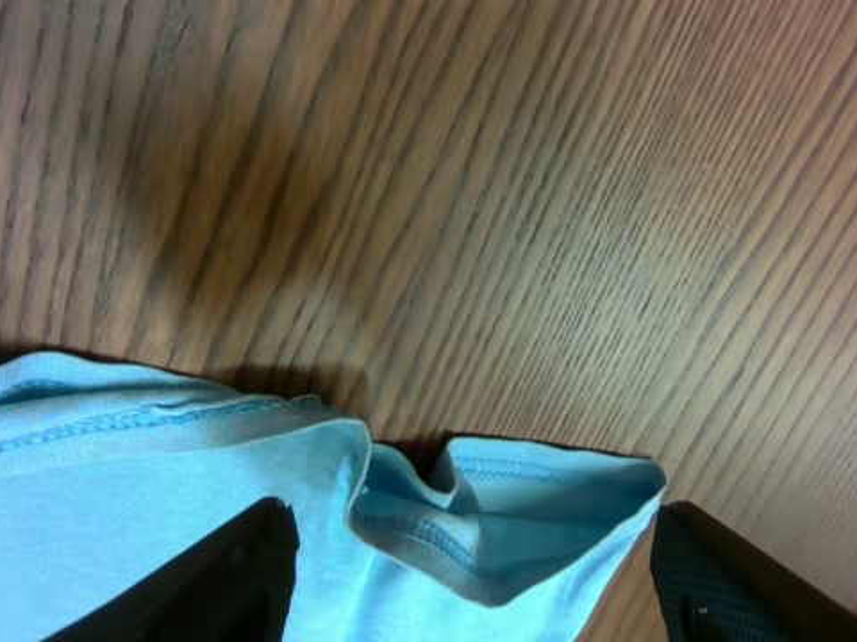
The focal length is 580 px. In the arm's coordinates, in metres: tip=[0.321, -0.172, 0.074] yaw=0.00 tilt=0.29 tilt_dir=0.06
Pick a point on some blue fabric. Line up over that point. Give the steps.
Blue fabric: pixel (83, 462)
Where the gripper would land: (395, 333)
Gap right in the picture ≈ -0.085 m
Gap up in the picture ≈ -0.026 m
Picture right, in the arm's axes = (cos(yaw), sin(yaw)) = (cos(0.00), sin(0.00)) = (1.000, 0.000)
Picture up, in the arm's axes = (-sin(yaw), cos(yaw)) = (0.000, 1.000)
Move = gap right · picture right + gap up · picture up = -0.085 · (1.000, 0.000) + (-0.026) · (0.000, 1.000) = (-0.085, -0.026) m
New position = tip + move = (0.321, -0.172) + (-0.085, -0.026) = (0.236, -0.198) m
Length of the move = √((-0.085)² + (-0.026)²) = 0.089 m
Lined up before the move (within 0.02 m)? 0.089 ≥ 0.02, so no
